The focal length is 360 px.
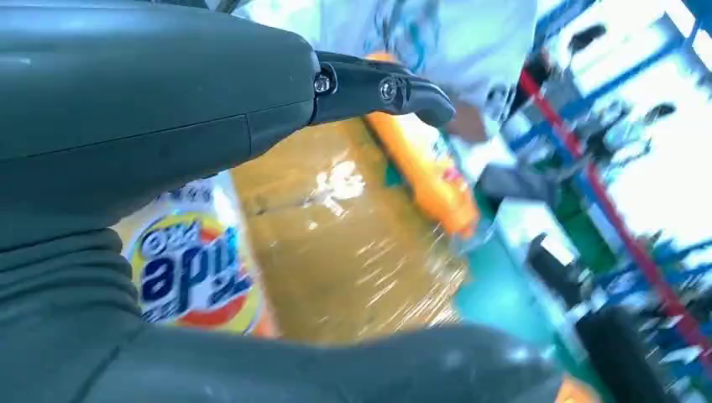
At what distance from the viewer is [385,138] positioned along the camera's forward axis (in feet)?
1.494

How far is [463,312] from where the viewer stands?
0.427m
